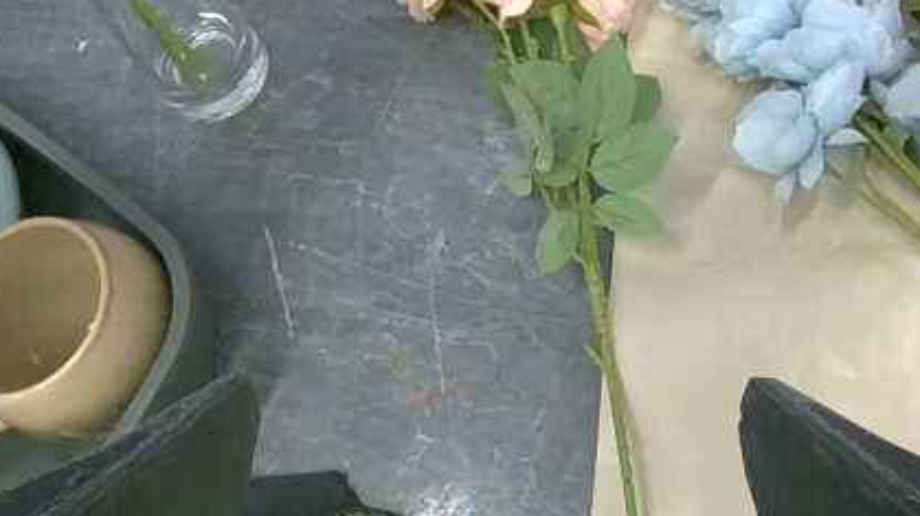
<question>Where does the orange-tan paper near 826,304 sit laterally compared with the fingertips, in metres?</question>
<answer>0.151 m to the right</answer>
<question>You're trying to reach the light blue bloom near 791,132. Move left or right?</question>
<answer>right</answer>
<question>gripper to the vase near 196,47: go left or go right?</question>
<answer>left</answer>
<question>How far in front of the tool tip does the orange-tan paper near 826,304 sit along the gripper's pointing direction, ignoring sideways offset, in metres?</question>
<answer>0.167 m</answer>
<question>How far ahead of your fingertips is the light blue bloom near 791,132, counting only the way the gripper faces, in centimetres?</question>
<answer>21.1 cm</answer>
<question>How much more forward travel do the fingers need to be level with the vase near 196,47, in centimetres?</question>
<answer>32.9 cm</answer>
